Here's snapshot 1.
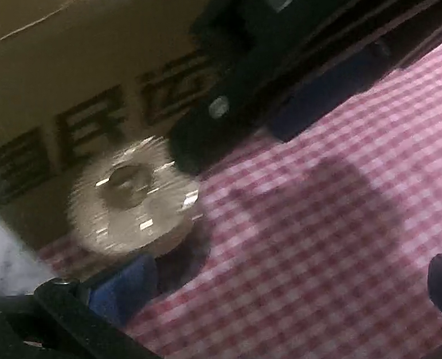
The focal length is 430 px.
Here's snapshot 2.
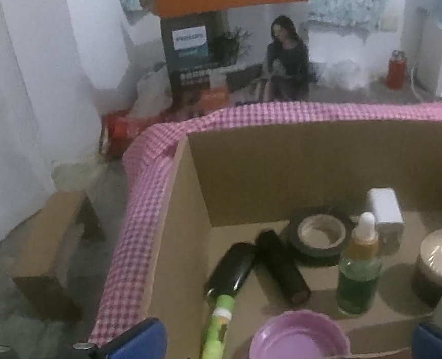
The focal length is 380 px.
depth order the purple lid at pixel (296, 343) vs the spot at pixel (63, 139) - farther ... the spot at pixel (63, 139)
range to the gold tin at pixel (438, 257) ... 258 mm
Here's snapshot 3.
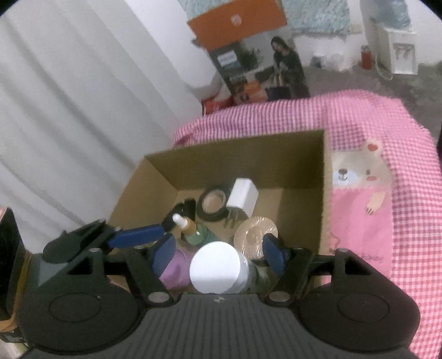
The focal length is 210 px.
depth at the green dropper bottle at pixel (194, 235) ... 265 mm
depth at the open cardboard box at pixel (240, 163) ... 297 mm
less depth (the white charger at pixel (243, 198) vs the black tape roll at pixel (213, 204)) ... the white charger
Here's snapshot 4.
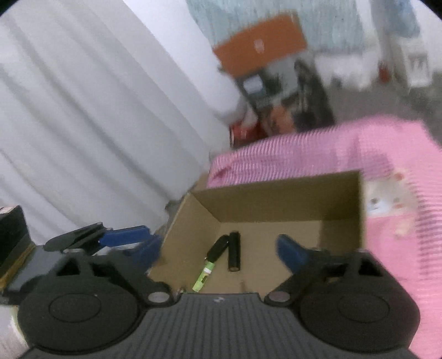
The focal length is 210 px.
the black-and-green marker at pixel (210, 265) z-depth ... 378 mm
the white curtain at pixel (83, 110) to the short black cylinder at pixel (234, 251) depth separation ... 556 mm
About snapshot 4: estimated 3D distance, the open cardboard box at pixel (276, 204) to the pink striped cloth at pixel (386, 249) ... 198 mm
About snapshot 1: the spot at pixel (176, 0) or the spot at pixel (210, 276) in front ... the spot at pixel (176, 0)
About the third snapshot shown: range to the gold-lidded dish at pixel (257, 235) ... 244 mm
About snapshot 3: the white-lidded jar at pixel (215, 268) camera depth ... 174 mm
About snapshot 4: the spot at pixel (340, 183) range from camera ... 243 mm
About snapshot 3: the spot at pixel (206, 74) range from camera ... 1431 mm
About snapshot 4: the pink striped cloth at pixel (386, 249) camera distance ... 221 mm
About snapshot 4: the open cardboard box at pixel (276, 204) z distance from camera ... 333 mm
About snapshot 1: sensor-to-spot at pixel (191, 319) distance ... 181 mm
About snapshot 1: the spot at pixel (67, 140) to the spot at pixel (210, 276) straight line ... 88 mm
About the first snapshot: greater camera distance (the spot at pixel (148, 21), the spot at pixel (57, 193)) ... the spot at pixel (57, 193)
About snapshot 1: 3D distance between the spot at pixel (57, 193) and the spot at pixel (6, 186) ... 27 mm
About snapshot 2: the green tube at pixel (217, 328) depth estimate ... 271 mm
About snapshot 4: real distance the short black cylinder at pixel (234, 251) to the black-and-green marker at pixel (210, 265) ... 58 mm
